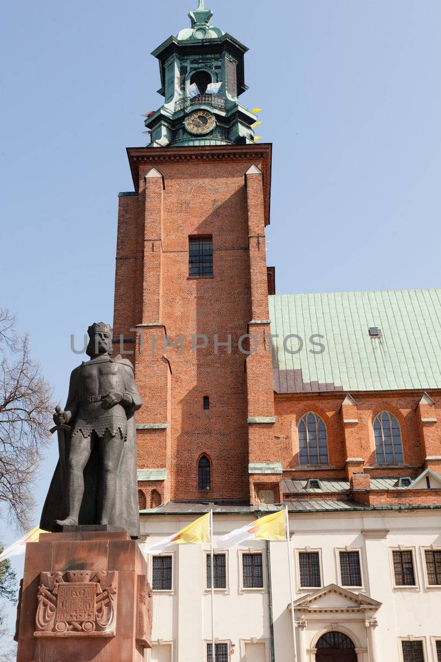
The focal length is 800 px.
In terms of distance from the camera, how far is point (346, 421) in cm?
3483

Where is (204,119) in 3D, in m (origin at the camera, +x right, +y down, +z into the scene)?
(-0.81, -10.47, 39.79)

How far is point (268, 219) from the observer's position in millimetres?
43057

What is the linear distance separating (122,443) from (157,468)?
68.7 feet

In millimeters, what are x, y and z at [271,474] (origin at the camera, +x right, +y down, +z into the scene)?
(1981, 5577, 31056)

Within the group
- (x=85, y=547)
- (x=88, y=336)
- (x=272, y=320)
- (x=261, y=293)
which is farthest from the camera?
(x=272, y=320)

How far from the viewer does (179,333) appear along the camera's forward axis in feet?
115

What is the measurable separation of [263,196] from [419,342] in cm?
1037

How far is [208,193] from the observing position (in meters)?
37.7

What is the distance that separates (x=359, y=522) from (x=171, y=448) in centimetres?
805

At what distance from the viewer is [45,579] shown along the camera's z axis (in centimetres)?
929

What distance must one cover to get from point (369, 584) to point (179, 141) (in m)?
22.6

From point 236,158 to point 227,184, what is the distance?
4.63ft

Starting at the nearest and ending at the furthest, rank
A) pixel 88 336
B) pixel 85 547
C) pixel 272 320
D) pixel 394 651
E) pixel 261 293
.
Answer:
pixel 85 547
pixel 88 336
pixel 394 651
pixel 261 293
pixel 272 320

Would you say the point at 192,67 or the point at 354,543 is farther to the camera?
the point at 192,67

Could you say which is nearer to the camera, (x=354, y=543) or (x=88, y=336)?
(x=88, y=336)

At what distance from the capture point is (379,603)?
2821 cm

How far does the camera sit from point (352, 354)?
38614mm

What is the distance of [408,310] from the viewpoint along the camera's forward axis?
41.6 m

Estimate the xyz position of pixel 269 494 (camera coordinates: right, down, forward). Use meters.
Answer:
(1.94, 6.39, 31.36)

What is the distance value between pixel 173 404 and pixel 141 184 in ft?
35.7

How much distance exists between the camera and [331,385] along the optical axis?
3668 centimetres

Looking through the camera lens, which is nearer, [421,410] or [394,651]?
[394,651]
